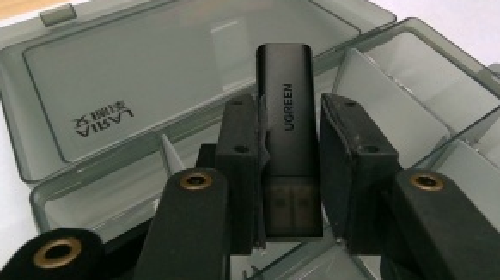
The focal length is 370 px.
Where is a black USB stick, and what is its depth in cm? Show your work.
Position in the image: (291, 189)
Edge pixels: (282, 46), (294, 239)
Apparent size = sqrt((294 - 282)**2 + (239 - 46)**2) = 193 px
Actual size ~ 5.3 cm
Distance from the camera = focal length * actual size / apparent size = 370 * 5.3 / 193 = 10.2 cm
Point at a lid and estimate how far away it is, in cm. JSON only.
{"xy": [121, 60], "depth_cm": 21.4}
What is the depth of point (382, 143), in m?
0.080
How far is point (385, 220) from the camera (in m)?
0.078
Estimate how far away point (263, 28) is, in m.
0.241
